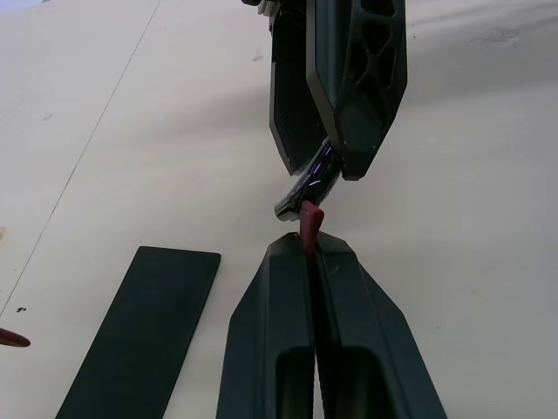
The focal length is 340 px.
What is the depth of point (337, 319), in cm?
6.2
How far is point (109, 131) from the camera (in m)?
0.31
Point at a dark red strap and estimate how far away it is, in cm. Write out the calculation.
Pixel: (310, 218)
Edge pixels: (303, 247), (314, 204)
Apparent span = √((314 − 303)² + (247 − 204)²) = 44 px
Real span ≈ 1.1 cm
Depth = focal length × real span ÷ apparent span = 340 × 1.1 ÷ 44 = 8.5 cm
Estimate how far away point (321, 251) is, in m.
0.08
